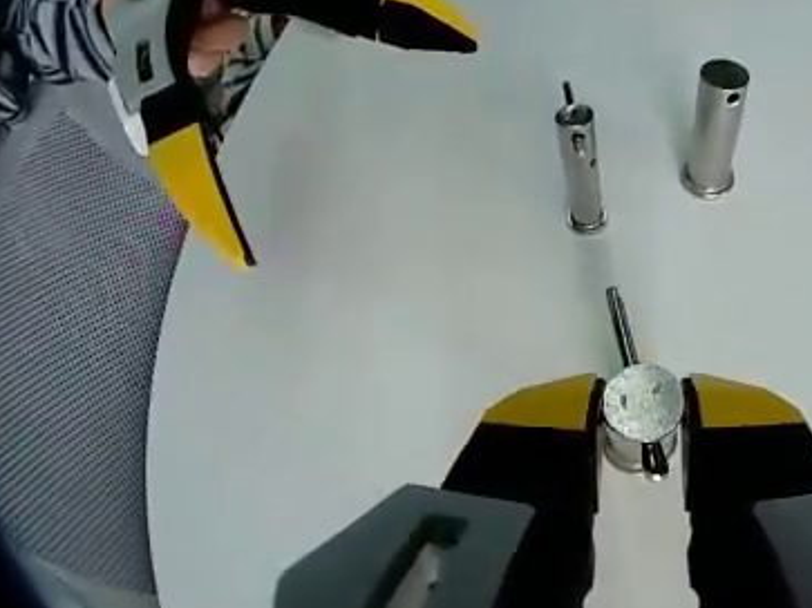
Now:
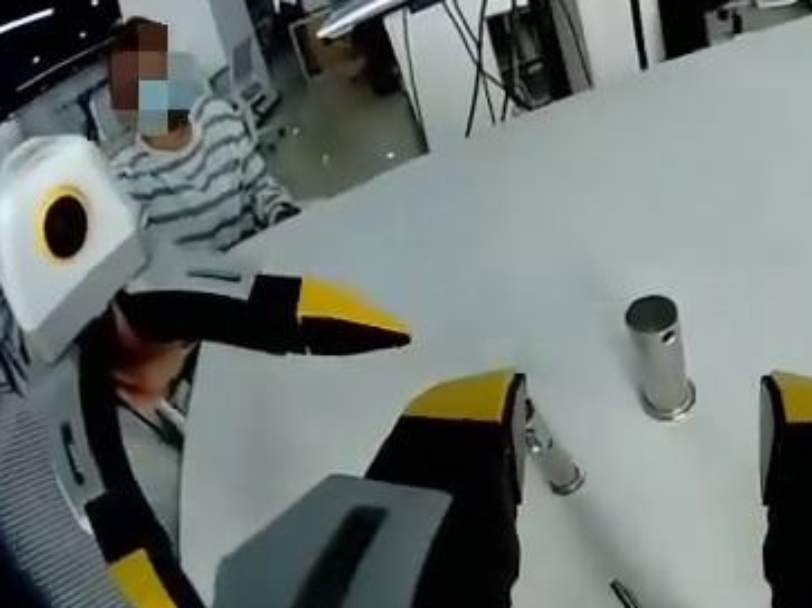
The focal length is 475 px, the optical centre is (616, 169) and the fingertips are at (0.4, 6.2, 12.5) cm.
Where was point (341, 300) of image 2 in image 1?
out of view
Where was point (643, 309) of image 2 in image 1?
[717, 68]
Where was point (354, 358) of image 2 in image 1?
[417, 55]
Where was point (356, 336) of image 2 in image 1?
[427, 31]
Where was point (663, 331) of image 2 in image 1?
[731, 92]
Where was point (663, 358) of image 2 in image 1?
[721, 124]
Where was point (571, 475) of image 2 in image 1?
[595, 216]
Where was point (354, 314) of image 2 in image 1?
[433, 8]
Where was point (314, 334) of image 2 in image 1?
[390, 19]
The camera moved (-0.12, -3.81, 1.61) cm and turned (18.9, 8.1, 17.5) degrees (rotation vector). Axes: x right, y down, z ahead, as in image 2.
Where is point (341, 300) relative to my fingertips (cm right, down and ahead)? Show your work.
Same point in image 1: out of view, so can't triangulate
Depth ~ 15.6 cm
Right of the camera ~ -10.6 cm
Down from the camera ~ 5.0 cm
From the fingertips = (right, down, depth) - fingertips = (-10.6, 5.0, 15.6) - (0.4, 6.2, 12.5) = (-11.0, -1.2, 3.1) cm
Would the fingertips close on that exact spot? no
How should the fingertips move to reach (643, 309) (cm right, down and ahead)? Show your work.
Same point in image 1: (717, 68)
Lens distortion: too large to triangulate
Depth ~ 17.0 cm
Right of the camera ~ 1.0 cm
Down from the camera ~ 5.2 cm
From the fingertips = (right, down, depth) - fingertips = (1.0, 5.2, 17.0) - (0.4, 6.2, 12.5) = (0.6, -1.0, 4.5) cm
Would the fingertips close on that exact spot? no
